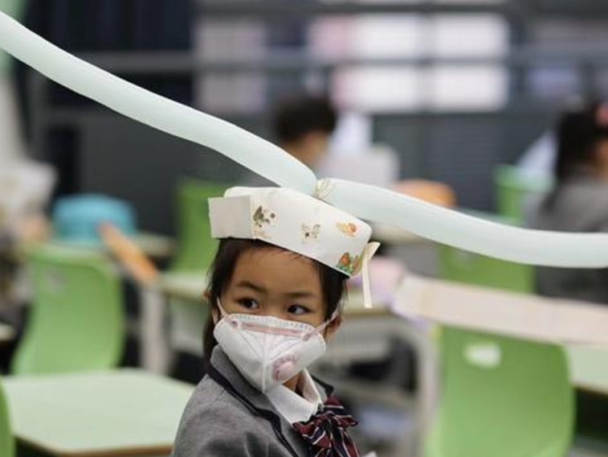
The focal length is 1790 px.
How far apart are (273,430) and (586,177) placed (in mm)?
3273

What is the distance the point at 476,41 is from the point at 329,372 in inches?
140

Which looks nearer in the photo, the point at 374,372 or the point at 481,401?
the point at 481,401

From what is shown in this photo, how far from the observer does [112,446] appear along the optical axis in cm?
306

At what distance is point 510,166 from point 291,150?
278 cm

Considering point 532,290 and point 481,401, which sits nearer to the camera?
point 481,401

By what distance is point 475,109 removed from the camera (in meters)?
8.65

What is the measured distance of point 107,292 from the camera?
4.14 m

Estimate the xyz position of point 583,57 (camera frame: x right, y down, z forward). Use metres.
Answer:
(1.33, -0.81, 8.59)

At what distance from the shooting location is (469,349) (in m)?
3.80

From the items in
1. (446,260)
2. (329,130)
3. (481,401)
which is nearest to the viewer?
(481,401)

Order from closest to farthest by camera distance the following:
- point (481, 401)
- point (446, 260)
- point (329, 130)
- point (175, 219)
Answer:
point (481, 401) < point (446, 260) < point (329, 130) < point (175, 219)

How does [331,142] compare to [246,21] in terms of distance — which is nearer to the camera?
[331,142]

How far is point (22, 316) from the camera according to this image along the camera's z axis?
232 inches

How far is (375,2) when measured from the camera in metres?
8.89

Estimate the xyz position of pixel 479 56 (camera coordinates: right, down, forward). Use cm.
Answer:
(81, -80, 836)

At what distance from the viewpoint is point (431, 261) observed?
6.90 meters

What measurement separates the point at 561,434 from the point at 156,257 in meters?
3.26

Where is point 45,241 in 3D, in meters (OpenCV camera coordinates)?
(-0.91, 0.05, 6.26)

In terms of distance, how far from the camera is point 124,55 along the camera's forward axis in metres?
7.98

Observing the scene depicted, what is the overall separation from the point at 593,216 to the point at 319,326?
3093 millimetres

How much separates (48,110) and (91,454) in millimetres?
4810

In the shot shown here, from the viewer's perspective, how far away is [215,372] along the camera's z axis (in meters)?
2.21
